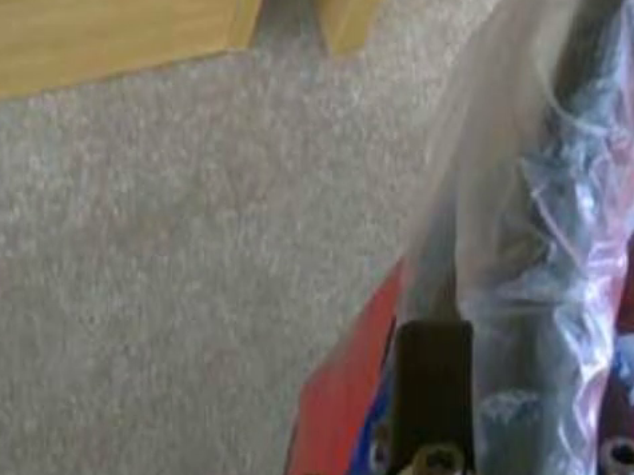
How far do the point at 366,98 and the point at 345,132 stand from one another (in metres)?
0.03

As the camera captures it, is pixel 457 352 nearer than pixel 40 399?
Yes

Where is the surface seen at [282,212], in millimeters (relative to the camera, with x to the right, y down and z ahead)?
(-21, -12, 457)

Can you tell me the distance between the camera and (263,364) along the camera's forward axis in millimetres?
427

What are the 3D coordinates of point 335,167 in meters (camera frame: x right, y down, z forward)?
(0.015, -0.037, 0.478)

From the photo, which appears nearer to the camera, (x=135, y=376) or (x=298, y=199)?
(x=135, y=376)

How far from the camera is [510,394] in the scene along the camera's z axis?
9.9 cm

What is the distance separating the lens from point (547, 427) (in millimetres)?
94

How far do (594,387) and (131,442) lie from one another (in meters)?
0.34

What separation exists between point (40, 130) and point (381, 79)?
0.762ft

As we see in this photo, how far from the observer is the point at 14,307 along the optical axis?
15.55 inches

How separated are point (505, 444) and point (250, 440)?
33.1 centimetres

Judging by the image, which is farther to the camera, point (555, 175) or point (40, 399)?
point (40, 399)

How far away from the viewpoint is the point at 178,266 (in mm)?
428

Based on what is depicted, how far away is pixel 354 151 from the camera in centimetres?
48.6

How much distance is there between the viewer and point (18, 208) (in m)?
0.41

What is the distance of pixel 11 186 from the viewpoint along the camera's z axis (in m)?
0.41
